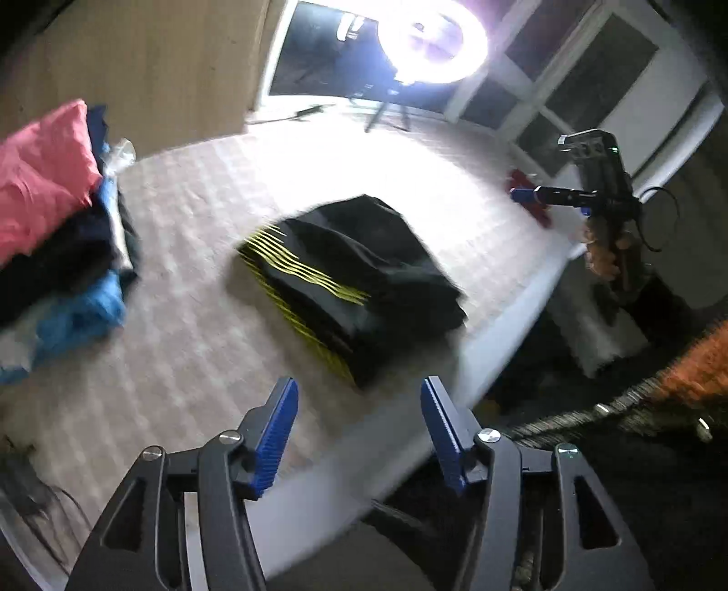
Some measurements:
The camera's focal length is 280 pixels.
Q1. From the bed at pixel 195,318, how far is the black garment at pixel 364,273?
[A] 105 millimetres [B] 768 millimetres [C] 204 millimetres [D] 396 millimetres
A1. C

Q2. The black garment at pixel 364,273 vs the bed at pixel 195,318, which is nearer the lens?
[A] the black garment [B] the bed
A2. B

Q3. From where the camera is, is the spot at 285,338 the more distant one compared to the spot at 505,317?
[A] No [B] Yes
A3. A

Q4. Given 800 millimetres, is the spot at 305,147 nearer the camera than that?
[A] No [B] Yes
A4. B

